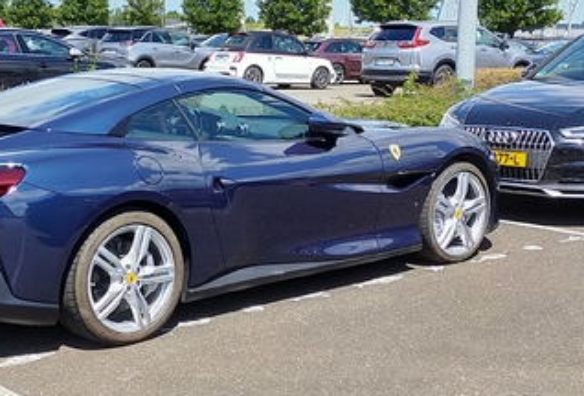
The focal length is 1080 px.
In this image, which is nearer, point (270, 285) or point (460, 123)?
point (270, 285)

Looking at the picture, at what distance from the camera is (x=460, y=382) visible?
516 centimetres

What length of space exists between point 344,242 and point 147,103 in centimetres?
157

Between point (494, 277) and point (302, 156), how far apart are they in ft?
5.59

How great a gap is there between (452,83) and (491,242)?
7486mm

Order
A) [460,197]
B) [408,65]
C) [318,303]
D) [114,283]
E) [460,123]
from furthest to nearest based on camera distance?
[408,65] > [460,123] > [460,197] > [318,303] > [114,283]

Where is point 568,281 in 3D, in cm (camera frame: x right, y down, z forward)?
(178, 54, 721)

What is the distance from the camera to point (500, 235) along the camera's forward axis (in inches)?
343

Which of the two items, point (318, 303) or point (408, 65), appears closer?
point (318, 303)

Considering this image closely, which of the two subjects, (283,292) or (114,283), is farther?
(283,292)

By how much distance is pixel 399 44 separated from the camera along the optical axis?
24.8 m

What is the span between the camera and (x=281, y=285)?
6942 mm

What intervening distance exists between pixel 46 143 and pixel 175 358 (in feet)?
4.17

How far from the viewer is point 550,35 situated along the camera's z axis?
152 ft

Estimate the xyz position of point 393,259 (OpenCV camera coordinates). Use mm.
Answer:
(714, 435, 7719)

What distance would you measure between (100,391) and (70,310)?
556 mm

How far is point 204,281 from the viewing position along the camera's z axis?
5875 millimetres

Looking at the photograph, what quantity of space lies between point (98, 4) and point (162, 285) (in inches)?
1830

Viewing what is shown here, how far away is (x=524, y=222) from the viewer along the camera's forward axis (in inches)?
365

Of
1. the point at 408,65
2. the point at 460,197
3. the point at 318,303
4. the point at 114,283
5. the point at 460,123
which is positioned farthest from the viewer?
the point at 408,65

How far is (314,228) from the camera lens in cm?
646

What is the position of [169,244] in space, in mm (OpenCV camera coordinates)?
(-644, 248, 5653)

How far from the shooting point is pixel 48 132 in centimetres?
553
